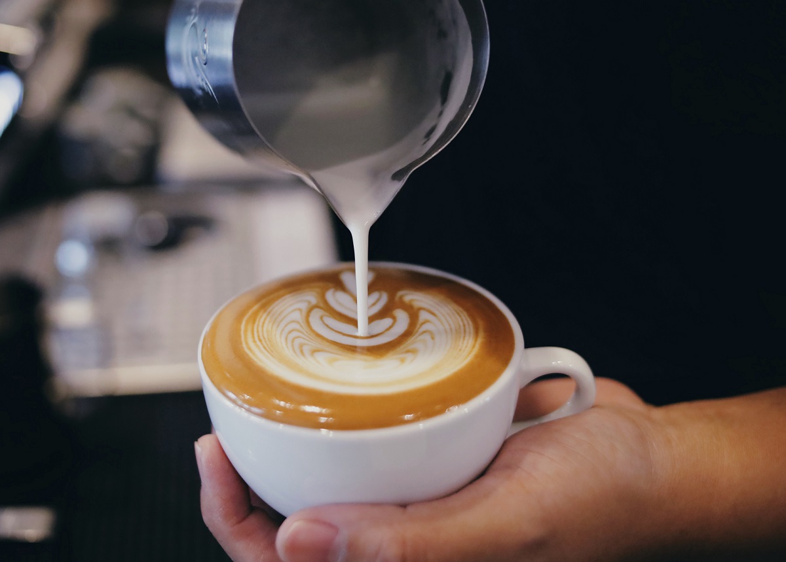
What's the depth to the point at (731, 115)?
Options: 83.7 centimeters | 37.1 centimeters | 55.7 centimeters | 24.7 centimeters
37.1 centimeters
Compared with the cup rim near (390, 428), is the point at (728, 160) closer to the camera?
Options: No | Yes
No
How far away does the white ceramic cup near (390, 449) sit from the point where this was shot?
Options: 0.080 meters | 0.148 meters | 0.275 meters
0.275 meters
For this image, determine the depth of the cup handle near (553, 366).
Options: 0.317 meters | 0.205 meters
0.317 meters
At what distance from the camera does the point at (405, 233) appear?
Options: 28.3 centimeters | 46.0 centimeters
46.0 centimeters
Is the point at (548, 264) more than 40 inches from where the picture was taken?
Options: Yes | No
No
